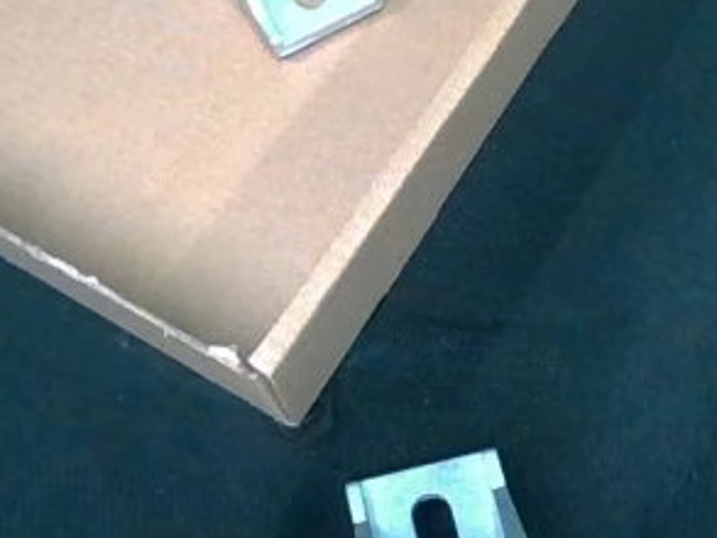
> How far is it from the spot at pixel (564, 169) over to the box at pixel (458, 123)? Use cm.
4.2 centimeters
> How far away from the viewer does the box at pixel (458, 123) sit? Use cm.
22.7 centimeters
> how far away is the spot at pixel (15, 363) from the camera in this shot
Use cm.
24.5 centimeters
